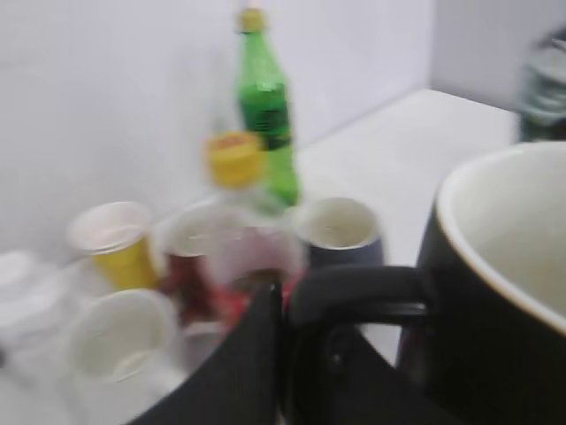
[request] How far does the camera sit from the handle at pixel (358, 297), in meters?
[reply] 0.078 meters.
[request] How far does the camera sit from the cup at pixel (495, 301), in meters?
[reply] 0.070 meters.
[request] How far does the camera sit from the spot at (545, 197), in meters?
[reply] 0.111 meters.
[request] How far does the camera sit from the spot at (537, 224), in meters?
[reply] 0.113 meters.
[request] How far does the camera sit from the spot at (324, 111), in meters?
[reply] 0.699 meters.
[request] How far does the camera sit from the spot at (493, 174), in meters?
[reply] 0.107 meters.
